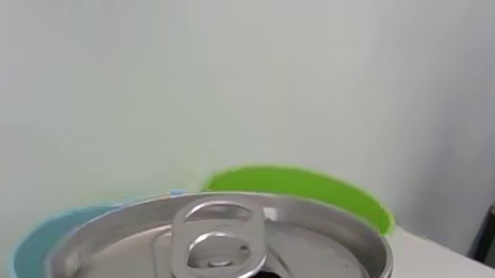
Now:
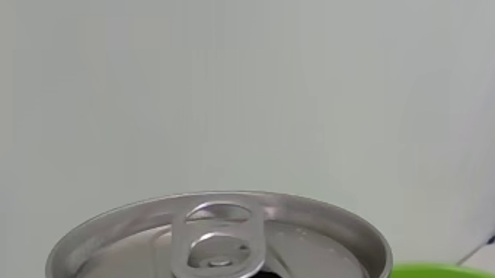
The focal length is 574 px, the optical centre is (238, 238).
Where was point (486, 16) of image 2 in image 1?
[336, 34]
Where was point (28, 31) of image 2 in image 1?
[49, 0]
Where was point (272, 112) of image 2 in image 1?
[182, 70]
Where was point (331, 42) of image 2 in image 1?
[218, 33]
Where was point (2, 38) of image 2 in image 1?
[37, 2]
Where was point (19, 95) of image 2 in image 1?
[42, 31]
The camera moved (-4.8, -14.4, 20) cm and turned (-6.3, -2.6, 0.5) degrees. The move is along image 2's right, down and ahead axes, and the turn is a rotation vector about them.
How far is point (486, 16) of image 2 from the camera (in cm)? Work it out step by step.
In image 1: (336, 34)
Lens distortion: small
With the camera's turn undone = (336, 34) rotated by (6.3, 2.6, -0.5) degrees = (366, -44)
Disparity in x = 366 - 486 = -120 px
Pixels from centre = 366 - 238 = 128 px
Depth = (focal length * move right - pixels from centre * move ahead) / disparity = (574 * (-4.8) - 128 * 20) / (-120) = (-2755.2 - 2560) / (-120) = -5315.2 / (-120) = 44.3 cm
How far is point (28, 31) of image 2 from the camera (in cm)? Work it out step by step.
In image 1: (49, 0)
Lens distortion: small
With the camera's turn undone = (49, 0) rotated by (6.3, 2.6, -0.5) degrees = (66, -72)
Disparity in y = -72 - 31 = -103 px
Pixels from centre = -72 - 238 = -310 px
Depth = (focal length * move down - pixels from centre * move ahead) / disparity = (574 * (-14.4) - (-310) * 20) / (-103) = (-8265.6 - (-6200)) / (-103) = -2065.6 / (-103) = 20.1 cm
